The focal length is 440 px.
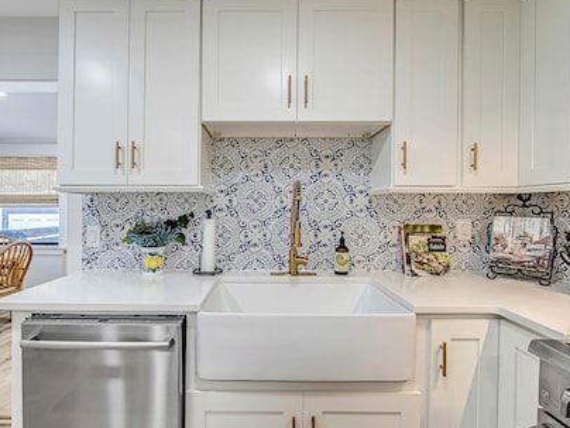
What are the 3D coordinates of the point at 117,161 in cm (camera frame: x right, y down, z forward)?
(-77, -24, 199)

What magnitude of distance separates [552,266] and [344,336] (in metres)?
1.09

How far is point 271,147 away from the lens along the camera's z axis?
7.71 ft

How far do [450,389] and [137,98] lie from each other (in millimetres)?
1759

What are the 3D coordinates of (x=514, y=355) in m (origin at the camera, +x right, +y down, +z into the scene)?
(0.76, 0.47, 1.50)

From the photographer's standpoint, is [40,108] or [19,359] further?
[40,108]

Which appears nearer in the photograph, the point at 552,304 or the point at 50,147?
the point at 552,304

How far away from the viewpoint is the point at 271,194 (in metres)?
2.35

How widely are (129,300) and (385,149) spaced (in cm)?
132

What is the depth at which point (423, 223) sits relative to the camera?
2.35m

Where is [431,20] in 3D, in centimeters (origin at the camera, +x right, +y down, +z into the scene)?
(65, -87, 201)

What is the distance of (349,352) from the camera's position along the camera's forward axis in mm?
1578

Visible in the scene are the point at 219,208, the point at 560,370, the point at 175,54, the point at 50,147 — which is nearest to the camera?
the point at 560,370

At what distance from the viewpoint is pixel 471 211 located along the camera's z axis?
7.72ft

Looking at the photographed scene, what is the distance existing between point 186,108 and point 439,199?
1.37m

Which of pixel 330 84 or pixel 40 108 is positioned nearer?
pixel 330 84

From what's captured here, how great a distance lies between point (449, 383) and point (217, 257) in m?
1.25

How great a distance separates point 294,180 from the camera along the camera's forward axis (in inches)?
92.6

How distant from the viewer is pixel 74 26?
1974mm

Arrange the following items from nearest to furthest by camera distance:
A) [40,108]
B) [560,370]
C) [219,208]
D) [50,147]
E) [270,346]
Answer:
[560,370] → [270,346] → [219,208] → [40,108] → [50,147]

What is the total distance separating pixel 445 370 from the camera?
5.30 ft

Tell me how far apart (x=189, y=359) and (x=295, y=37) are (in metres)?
1.43

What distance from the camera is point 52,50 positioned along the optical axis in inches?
95.5
